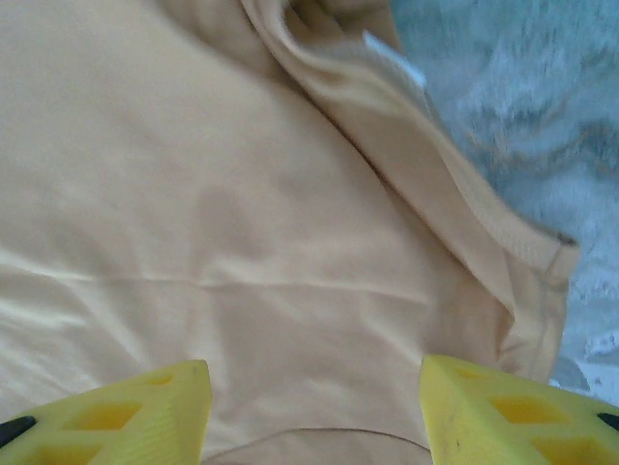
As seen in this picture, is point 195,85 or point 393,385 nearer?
point 195,85

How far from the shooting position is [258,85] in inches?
6.11

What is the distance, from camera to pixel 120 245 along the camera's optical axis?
17.4 cm

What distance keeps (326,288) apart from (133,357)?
0.102m

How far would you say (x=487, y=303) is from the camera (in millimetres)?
168

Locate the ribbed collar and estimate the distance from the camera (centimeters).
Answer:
[455, 194], 15.5 centimeters

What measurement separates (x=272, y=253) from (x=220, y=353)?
0.057 m

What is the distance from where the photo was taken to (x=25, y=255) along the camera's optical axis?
0.583 feet

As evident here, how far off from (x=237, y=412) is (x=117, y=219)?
110 millimetres

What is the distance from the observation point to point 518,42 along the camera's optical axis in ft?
0.480

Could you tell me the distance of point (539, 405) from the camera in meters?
0.068

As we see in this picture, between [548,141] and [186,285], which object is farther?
[186,285]

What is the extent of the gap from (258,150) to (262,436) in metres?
0.141

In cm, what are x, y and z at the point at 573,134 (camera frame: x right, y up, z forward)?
(10.7, 4.0, 15.2)

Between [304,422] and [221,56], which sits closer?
[221,56]

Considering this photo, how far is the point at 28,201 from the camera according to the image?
0.564ft

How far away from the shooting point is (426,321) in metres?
0.165

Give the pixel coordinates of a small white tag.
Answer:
(397, 60)

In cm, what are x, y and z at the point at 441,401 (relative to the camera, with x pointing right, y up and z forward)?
(2.8, -3.6, 8.1)
